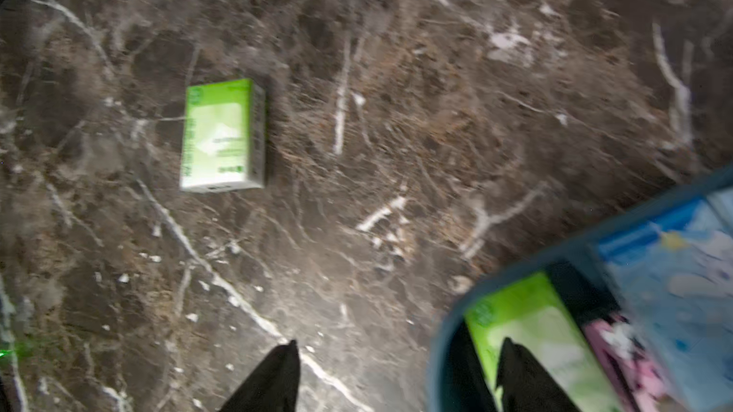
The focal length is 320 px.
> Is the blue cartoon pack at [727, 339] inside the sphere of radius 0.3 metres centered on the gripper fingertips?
Yes.
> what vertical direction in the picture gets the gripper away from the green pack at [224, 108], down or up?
Down.
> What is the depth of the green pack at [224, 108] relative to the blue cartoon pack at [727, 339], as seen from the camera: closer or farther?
Farther.
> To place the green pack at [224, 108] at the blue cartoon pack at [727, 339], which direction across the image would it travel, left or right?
Right.
